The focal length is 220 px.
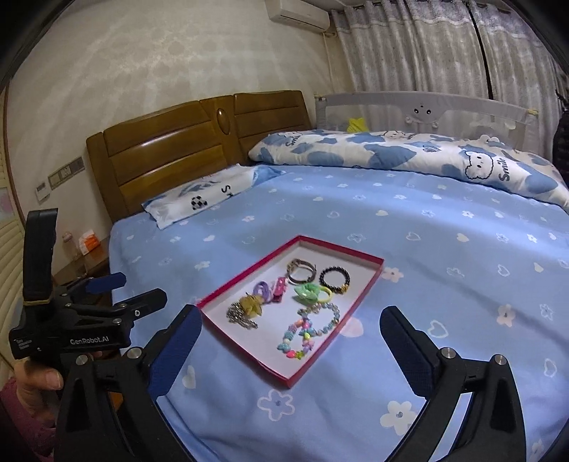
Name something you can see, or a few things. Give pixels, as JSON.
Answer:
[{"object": "nightstand", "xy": [87, 259]}, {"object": "tray", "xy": [245, 348]}]

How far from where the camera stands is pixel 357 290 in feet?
1.204

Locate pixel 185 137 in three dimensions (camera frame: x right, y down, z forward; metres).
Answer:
(-0.619, -0.642, 1.106)

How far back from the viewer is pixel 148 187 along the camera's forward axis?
39.96 inches

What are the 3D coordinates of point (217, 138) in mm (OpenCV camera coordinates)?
(-456, -679, 1251)

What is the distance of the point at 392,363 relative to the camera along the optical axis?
0.761 ft

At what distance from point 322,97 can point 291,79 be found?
0.337 metres

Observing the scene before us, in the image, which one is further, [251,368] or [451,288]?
[451,288]

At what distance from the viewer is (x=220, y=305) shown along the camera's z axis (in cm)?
37.5

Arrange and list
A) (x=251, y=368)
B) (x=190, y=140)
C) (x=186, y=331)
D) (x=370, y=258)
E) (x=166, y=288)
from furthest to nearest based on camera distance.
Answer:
(x=190, y=140)
(x=166, y=288)
(x=370, y=258)
(x=251, y=368)
(x=186, y=331)

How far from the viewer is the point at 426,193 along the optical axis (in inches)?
26.16

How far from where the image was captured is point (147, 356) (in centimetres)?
6.2

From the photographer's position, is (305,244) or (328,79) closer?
(305,244)

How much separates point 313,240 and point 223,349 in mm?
304

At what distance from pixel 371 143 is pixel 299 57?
4.791 feet

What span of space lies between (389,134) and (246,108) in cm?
100.2

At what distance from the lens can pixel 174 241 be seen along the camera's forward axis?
0.660 metres

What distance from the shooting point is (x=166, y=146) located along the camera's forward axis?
3.413 ft
